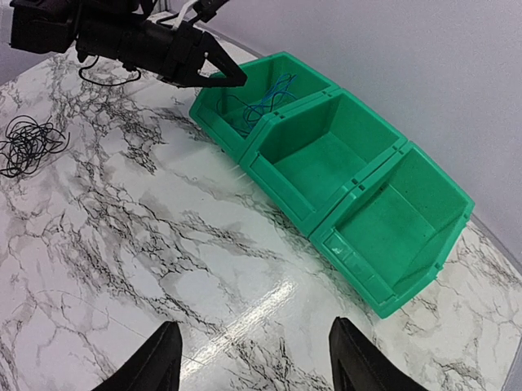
> How far forward until the jaws are level with the green three-compartment bin at x=376, y=205, in metres? Use a full sentence.
Along where the gripper points, the separation between its tips and the green three-compartment bin at x=376, y=205 is 0.247 m.
> Tell me the sideways offset of the green three-compartment bin at x=376, y=205 relative to the end effector. [metres] Use a full sentence.
The lateral shift required before the jaws line up with the green three-compartment bin at x=376, y=205 is 0.163 m right.
